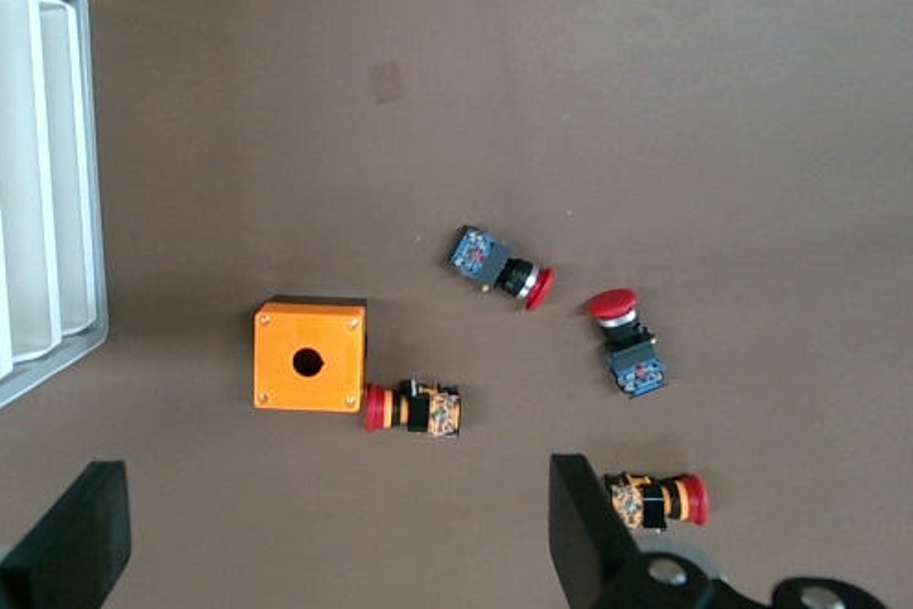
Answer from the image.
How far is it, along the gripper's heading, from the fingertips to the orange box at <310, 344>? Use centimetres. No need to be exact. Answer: 35
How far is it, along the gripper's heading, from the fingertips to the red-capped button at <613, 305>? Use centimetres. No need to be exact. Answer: 38
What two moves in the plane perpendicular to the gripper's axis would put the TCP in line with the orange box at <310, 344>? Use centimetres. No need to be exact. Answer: left by 5, then down by 7
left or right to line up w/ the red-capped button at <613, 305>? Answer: right
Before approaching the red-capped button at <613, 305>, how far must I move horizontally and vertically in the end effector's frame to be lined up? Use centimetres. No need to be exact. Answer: right by 18, then down by 5
